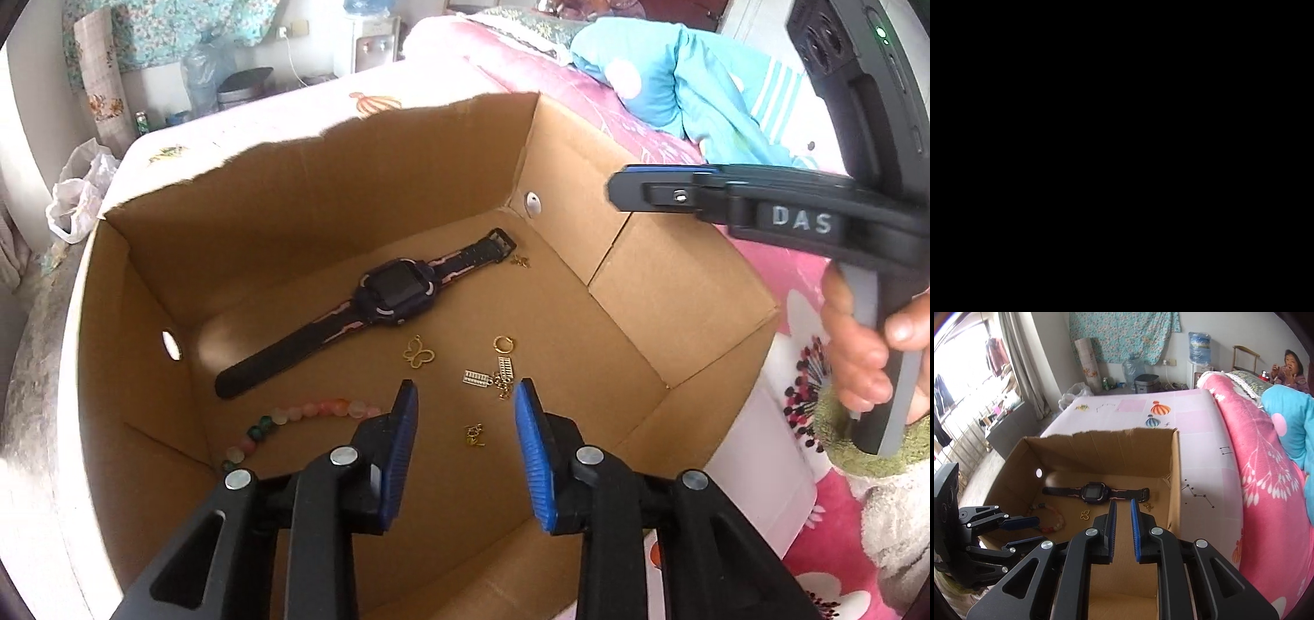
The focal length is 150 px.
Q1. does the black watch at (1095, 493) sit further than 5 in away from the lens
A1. yes

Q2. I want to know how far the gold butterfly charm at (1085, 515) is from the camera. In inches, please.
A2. 9.5 in

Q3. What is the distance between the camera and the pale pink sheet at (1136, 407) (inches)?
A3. 17.1 in

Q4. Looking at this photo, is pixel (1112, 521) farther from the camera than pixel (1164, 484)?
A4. no

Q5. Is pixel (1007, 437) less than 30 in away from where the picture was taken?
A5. no

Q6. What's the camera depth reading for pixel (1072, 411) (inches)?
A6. 19.8 in

